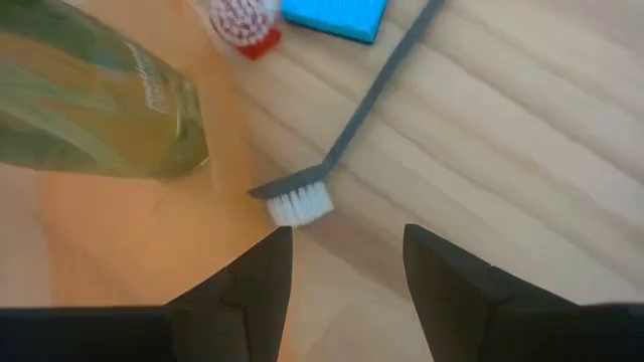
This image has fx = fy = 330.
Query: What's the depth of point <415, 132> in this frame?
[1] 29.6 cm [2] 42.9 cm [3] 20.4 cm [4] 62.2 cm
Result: 3
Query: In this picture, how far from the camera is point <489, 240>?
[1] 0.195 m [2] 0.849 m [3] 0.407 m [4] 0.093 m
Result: 1
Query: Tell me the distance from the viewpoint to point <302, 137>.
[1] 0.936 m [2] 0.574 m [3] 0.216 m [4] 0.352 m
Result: 3
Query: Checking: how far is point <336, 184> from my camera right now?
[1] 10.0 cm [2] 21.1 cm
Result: 2
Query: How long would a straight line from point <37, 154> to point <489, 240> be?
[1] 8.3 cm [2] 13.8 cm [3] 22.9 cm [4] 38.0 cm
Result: 3
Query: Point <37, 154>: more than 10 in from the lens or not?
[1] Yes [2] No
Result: 2
